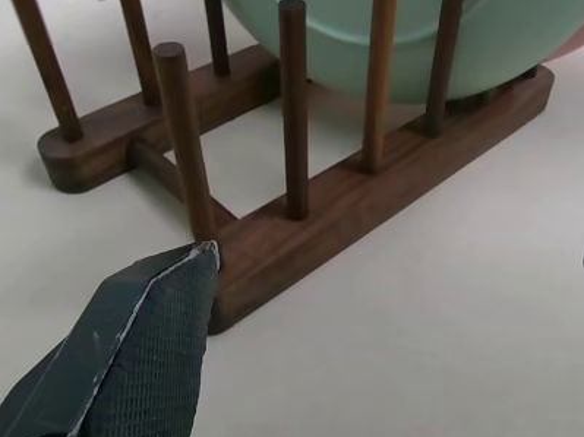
Pixel column 375, row 284 and pixel column 51, row 371: distance? (in centimetres) Roughly is fine. Number only.
16
Estimate depth: pixel column 472, row 105. (in centimetres) Roughly is fine. Number only.
26
Between pixel column 123, row 105 and pixel column 51, row 371, what's closest to the camera?
pixel column 51, row 371
What's the depth to pixel column 151, row 196? (in centimetres) Roughly is fine. Number only.
25
Judging from the image, how far is pixel column 123, row 105 from pixel column 330, row 157? (in centimetres) Roughly is fine. Number only.
10
Assess if pixel column 375, row 284 is at a larger distance from the camera than pixel column 564, row 132. (yes/no)
no
